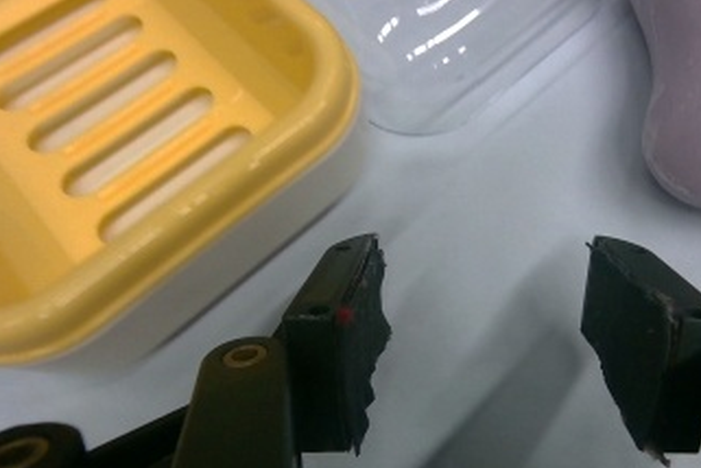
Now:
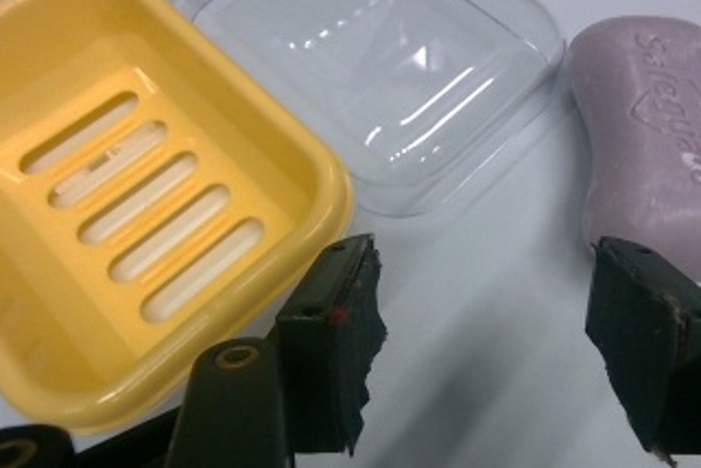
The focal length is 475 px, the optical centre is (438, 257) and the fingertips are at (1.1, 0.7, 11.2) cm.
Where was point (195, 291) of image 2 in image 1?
[157, 204]
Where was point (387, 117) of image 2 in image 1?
[406, 4]
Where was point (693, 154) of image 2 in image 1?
out of view
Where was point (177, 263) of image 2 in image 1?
[145, 177]
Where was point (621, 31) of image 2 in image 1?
out of view
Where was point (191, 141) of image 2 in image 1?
[169, 38]
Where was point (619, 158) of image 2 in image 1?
[695, 53]
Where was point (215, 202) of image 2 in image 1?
[195, 108]
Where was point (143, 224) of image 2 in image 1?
[107, 130]
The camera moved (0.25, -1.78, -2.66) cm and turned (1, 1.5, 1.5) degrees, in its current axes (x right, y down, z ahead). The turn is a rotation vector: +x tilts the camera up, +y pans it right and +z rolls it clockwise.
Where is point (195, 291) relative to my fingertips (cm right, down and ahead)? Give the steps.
Match in image 1: (157, 204)
Lens distortion: small
Without the rotation = (157, 204) rotated by (-1, -1.5, -1.5) degrees = (139, 219)
Parallax in y = 219 − 291 = -72 px
Pixels from centre = 219 − 257 = -38 px
Depth = (focal length × move down − pixels from centre × move ahead) / parallax = (475 × (-1.78) − (-38) × (-2.66)) / (-72) = (-845.5 − 101.08) / (-72) = -946.58 / (-72) = 13.1 cm
Right of the camera = (x − centre x) × depth / focal length = (195 − 438) × 13.1 / 475 = -6.7 cm
Down from the camera = (y − centre y) × depth / focal length = (291 − 257) × 13.1 / 475 = 0.9 cm
From the fingertips = (right, down, depth) − fingertips = (-6.7, 0.9, 13.1) − (1.1, 0.7, 11.2) = (-7.8, 0.2, 1.9) cm
Would closing now pinch that exact spot? no
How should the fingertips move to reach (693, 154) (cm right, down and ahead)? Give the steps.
Match in image 1: out of view, so can't triangulate
Depth by eye ≈ 13.3 cm
Right of the camera = (x − centre x) × depth / focal length = (693 − 438) × 13.3 / 475 = 7.1 cm
Down from the camera = (y − centre y) × depth / focal length = (154 − 257) × 13.3 / 475 = -2.9 cm
From the fingertips = (right, down, depth) − fingertips = (7.1, -2.9, 13.3) − (1.1, 0.7, 11.2) = (6.0, -3.6, 2.1) cm
Would closing now pinch that exact spot? no
